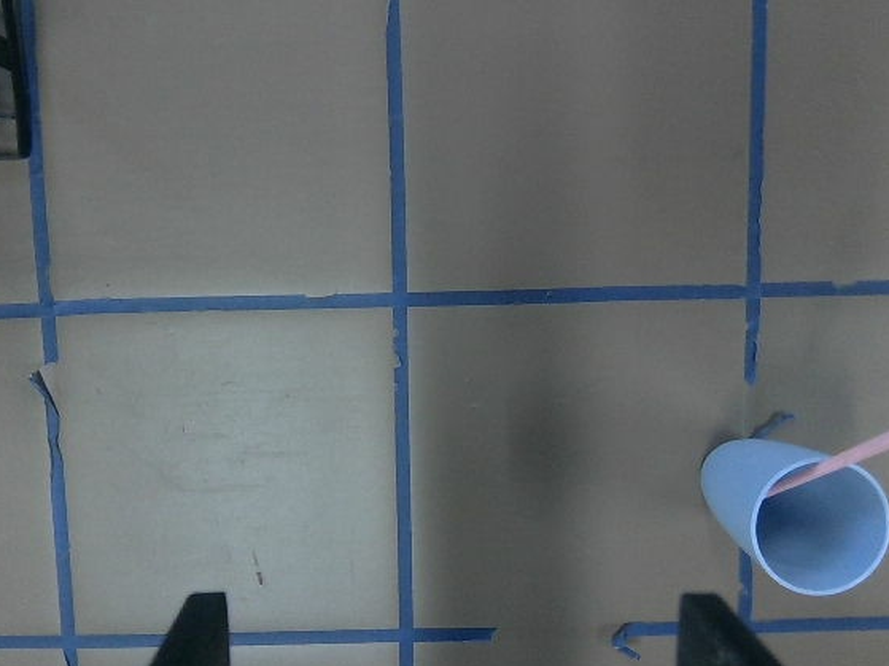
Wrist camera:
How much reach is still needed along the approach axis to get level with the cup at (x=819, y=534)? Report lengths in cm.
I'd say 29.1 centimetres.
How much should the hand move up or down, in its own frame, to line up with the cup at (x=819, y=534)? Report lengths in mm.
Move 93 millimetres down.
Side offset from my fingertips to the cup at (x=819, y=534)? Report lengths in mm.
252 millimetres to the right or so.
